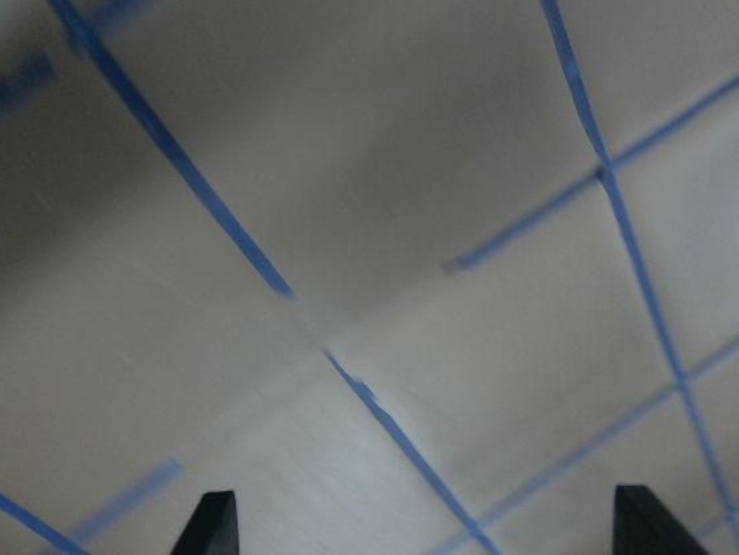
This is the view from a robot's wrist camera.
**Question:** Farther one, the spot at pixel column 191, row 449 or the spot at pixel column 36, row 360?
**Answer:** spot at pixel column 191, row 449

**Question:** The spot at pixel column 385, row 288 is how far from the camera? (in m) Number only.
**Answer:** 0.438

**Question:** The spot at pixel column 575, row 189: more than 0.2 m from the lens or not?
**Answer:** Yep.

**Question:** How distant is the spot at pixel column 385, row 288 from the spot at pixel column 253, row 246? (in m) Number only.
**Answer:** 0.099

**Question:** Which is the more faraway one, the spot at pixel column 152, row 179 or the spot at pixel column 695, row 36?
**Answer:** spot at pixel column 695, row 36

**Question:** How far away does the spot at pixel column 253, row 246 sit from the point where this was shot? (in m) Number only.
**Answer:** 0.396

